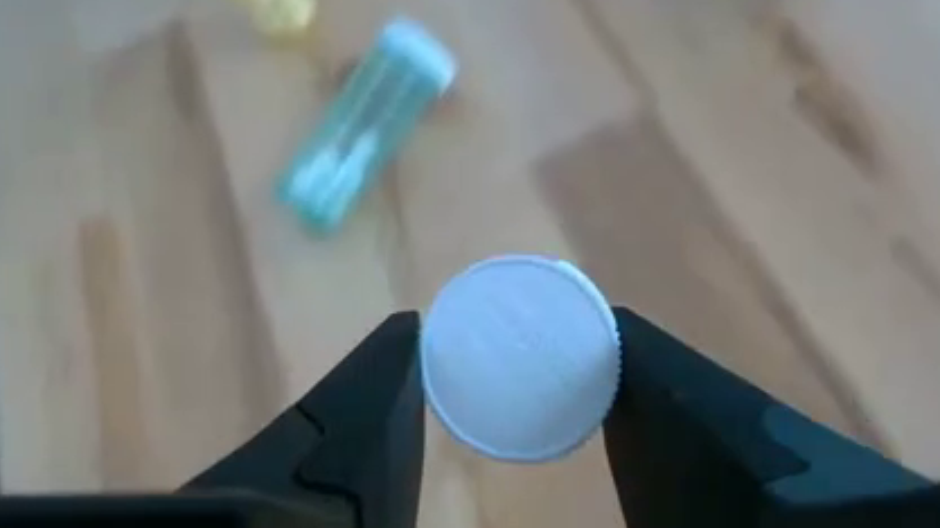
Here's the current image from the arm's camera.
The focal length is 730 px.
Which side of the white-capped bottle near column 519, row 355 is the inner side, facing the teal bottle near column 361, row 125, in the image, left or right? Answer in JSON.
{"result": "left"}
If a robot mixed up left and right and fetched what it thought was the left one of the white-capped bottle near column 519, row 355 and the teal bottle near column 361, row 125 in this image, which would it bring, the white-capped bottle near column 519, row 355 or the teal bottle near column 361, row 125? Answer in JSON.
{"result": "the white-capped bottle"}
